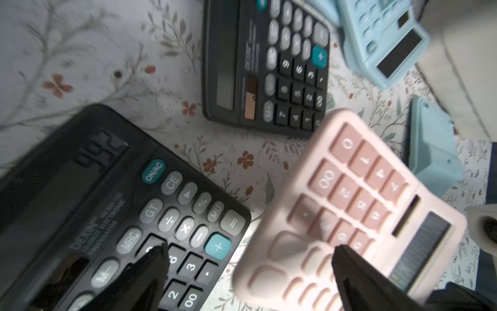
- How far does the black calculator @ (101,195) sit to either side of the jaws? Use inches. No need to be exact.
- left by 3 in
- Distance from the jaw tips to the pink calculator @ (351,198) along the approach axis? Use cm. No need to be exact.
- ~2 cm
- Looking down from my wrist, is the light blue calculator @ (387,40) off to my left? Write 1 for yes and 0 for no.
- 0
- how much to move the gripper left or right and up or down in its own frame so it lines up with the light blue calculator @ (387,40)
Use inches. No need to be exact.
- right by 7 in, up by 4 in
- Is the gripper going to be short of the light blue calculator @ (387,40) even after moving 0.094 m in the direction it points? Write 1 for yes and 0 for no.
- 1
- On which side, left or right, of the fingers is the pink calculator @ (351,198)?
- right
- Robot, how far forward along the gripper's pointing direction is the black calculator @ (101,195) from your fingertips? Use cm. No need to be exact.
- ~2 cm
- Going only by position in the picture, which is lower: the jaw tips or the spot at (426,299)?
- the spot at (426,299)
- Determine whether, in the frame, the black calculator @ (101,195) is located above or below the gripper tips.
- above
